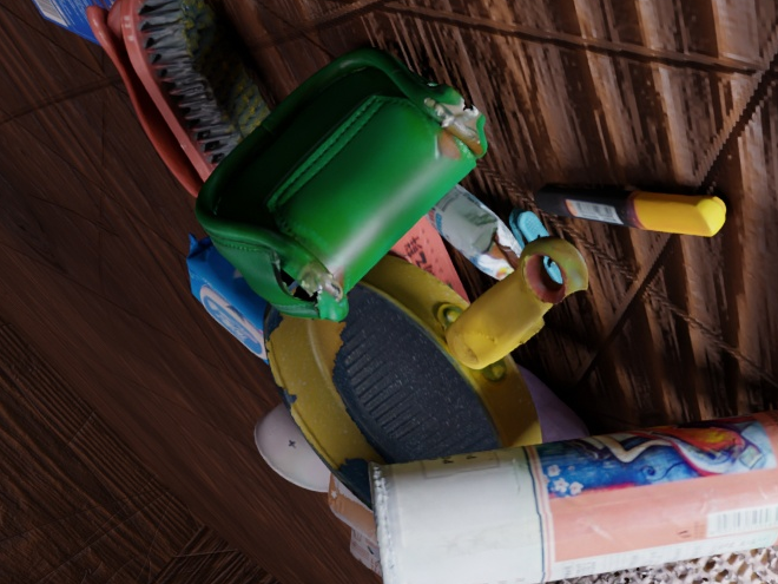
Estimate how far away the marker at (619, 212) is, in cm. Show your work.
Opposite edges: (534, 200), (727, 217)
True span across the line of sight ~ 8.9 cm
Span in pixels = sqrt((727 - 534)**2 + (217 - 200)**2) = 194 px
Focal length ~ 1080 px
Depth = focal length * true span / span in pixels = 1080 * 8.9 / 194 = 49.5 cm
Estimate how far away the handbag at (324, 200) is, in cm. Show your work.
Opposite edges: (447, 86), (263, 299)
True span across the line of sight ~ 13.7 cm
Span in pixels = sqrt((447 - 263)**2 + (299 - 86)**2) = 281 px
Depth = focal length * true span / span in pixels = 1080 * 13.7 / 281 = 52.7 cm
